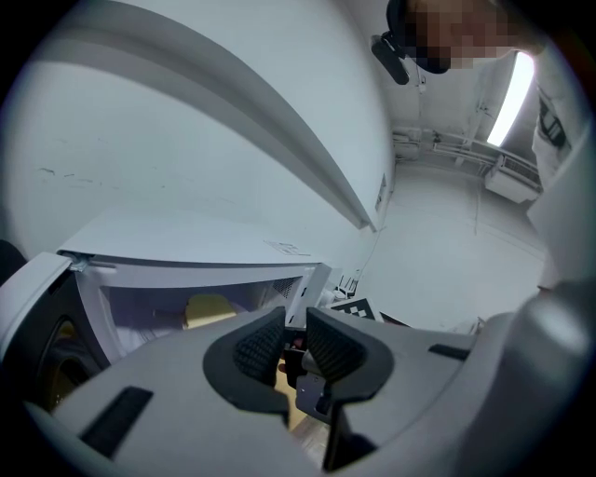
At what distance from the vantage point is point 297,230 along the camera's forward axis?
98.6 cm

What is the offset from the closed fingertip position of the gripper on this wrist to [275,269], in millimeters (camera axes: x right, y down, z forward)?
(-41, -7, 91)

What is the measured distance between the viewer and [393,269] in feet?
7.49

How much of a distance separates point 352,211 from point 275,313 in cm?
175.4

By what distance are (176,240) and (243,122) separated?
626 mm

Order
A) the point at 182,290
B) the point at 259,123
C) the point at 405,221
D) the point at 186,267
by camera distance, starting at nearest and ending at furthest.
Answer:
the point at 186,267
the point at 182,290
the point at 259,123
the point at 405,221

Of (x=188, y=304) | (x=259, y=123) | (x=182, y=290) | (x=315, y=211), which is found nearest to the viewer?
(x=188, y=304)

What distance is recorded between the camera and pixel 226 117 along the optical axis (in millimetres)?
431

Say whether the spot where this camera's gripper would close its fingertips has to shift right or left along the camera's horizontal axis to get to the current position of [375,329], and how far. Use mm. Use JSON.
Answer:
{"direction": "right", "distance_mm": 33}

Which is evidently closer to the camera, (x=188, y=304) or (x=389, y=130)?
(x=188, y=304)

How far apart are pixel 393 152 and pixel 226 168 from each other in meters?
2.95

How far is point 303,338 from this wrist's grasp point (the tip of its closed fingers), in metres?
0.11

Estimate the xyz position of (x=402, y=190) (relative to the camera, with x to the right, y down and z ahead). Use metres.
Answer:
(2.145, -0.972, 2.417)

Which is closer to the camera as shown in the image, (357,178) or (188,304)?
(188,304)

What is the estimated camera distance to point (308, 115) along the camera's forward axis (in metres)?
0.53

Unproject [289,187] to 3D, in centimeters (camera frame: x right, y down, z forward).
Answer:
(-5.4, -29.9, 81.0)

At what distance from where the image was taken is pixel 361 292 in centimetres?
252.1

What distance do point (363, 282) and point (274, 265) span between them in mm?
2821

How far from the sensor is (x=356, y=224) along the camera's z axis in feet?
6.22

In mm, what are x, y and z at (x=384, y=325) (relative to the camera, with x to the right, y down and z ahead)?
(49, 50, 65)

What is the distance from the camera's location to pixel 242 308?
0.32 m

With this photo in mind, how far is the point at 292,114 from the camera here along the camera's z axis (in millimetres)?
492

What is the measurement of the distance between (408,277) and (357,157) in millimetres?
2308

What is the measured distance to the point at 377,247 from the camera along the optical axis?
2530 mm

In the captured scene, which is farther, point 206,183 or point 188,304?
point 206,183

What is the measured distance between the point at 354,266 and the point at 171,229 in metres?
2.56

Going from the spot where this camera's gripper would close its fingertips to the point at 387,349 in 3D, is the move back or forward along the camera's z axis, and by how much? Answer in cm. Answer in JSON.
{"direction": "back", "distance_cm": 6.6}
